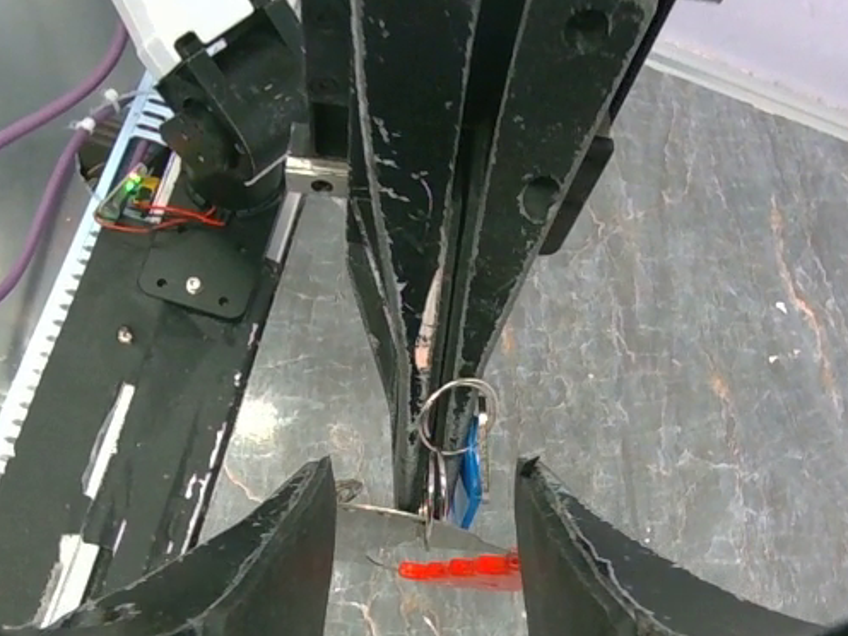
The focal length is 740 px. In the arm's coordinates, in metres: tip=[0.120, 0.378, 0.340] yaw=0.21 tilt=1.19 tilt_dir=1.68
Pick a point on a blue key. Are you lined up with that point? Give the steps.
Blue key: at (469, 476)
Spot straight below the gripper: (403, 490)
Offset right in the picture ≈ 0.015 m
Offset up in the picture ≈ 0.004 m
Picture right, in the arm's axes = (cos(yaw), sin(yaw)) = (cos(0.21), sin(0.21)) = (0.978, 0.208)
Picture up, in the arm's axes = (-sin(yaw), cos(yaw)) = (-0.208, 0.978)
Move = offset right * picture right + offset up * picture up = 0.015 * (0.978, 0.208) + 0.004 * (-0.208, 0.978) = (0.014, 0.007) m
Goal = tip + move = (0.120, 0.378) + (0.014, 0.007) = (0.134, 0.385) m
Length of the move = sqrt(0.014^2 + 0.007^2) = 0.016 m
Lined up (within 0.02 m)? 0.016 < 0.02, so yes
